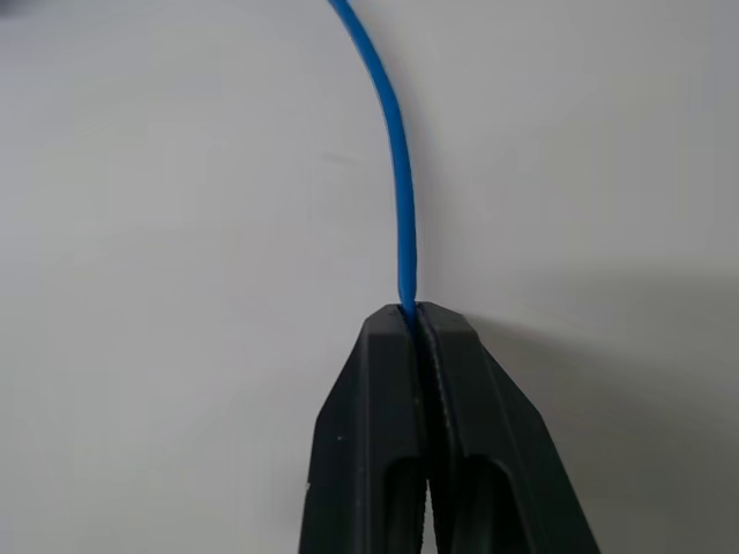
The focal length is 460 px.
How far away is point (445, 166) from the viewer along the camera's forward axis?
0.372 ft

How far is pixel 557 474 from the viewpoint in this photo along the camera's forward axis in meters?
0.060

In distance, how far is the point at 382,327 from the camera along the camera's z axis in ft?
0.262

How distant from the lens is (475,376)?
0.068 meters

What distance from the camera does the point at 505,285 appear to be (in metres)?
0.103

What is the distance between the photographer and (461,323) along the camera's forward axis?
0.263 feet

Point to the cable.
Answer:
(393, 149)

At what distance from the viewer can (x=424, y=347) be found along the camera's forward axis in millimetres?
80
